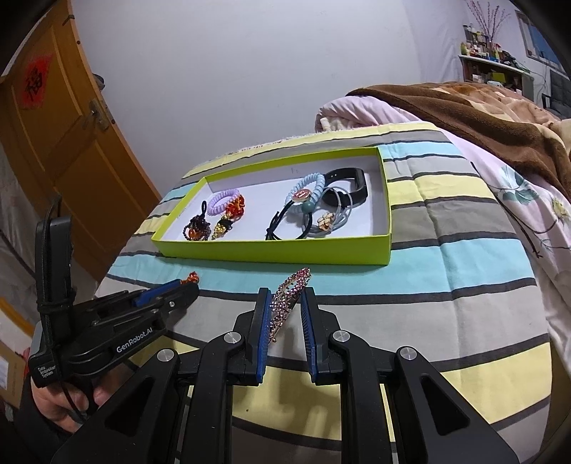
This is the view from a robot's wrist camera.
closer to camera: the point at 261,368 or the point at 432,332?
Answer: point at 261,368
Of the point at 163,155 and the point at 167,325, which one is farther from the camera?
Answer: point at 163,155
If you measured from the camera, how much farther would the point at 301,96 be than the point at 206,352 in centimetres?
Answer: 107.3
How far is the point at 359,343 from where the picture was taken in centimetres?
Answer: 7.4
How far from the point at 359,343 is the point at 206,352 in centimetres?
Answer: 5.7
What's the spatial distance between the point at 432,332 and the point at 163,155 in centimetres?
Answer: 152.0
